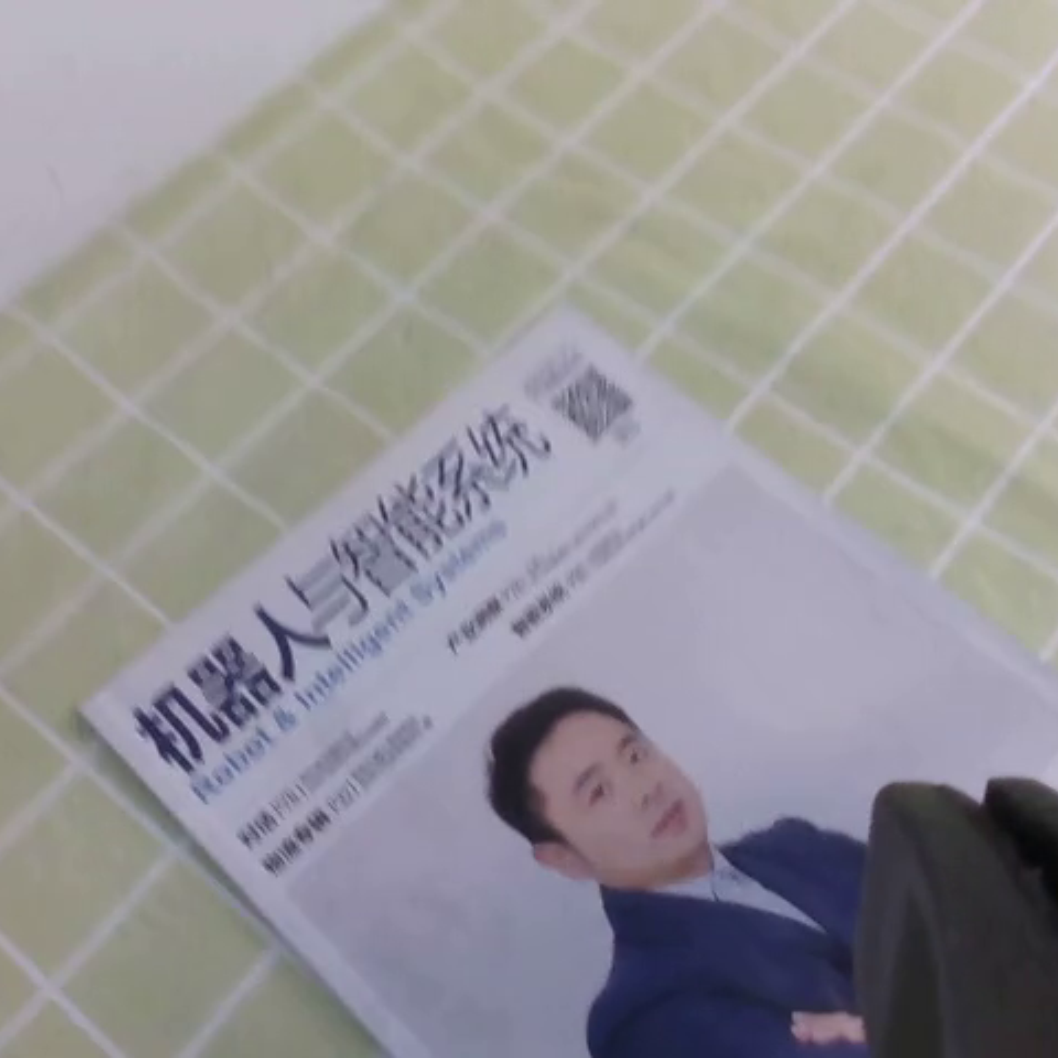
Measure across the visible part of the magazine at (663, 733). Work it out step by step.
Actual size ≈ 23.3 cm
Edge pixels: (354, 1010), (875, 545)
Size in pixels = sqrt((875 - 354)^2 + (1010 - 545)^2) = 698 px
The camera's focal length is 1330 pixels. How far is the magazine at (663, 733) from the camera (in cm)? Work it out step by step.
Depth = focal length * actual size / size in pixels = 1330 * 23.3 / 698 = 44.4 cm
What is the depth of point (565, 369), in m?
0.50
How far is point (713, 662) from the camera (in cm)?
43.6
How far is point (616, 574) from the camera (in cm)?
45.4
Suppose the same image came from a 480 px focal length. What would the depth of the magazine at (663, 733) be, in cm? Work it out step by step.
Depth = focal length * actual size / size in pixels = 480 * 23.3 / 698 = 16.0 cm
